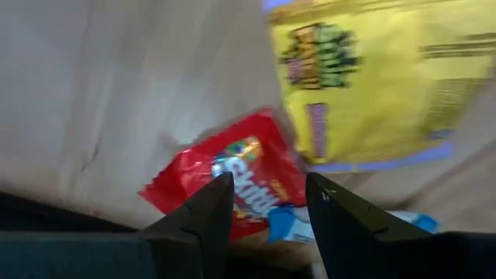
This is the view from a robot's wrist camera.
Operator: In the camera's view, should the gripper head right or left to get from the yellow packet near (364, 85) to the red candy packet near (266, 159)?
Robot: Left
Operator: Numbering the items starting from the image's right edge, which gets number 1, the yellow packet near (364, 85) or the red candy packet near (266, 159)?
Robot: The yellow packet
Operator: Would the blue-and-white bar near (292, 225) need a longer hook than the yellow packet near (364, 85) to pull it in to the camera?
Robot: Yes
